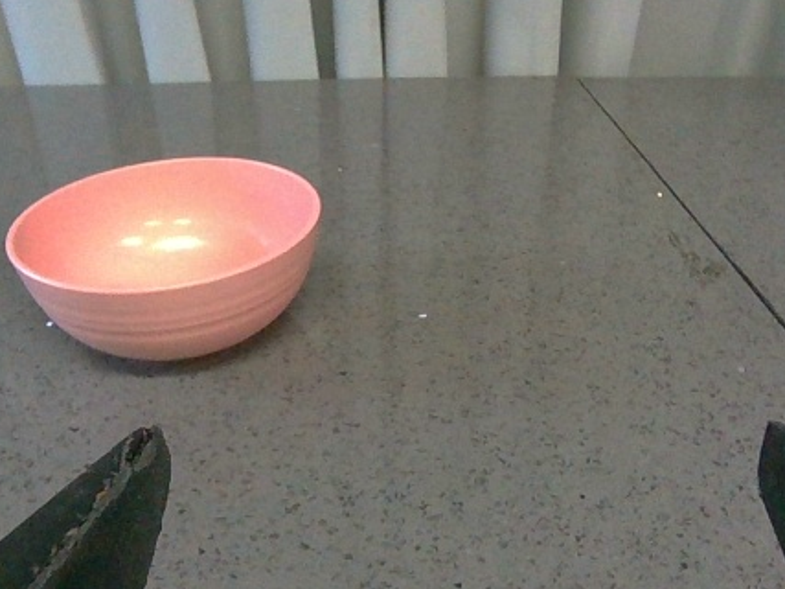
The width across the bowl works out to twelve centimetres.
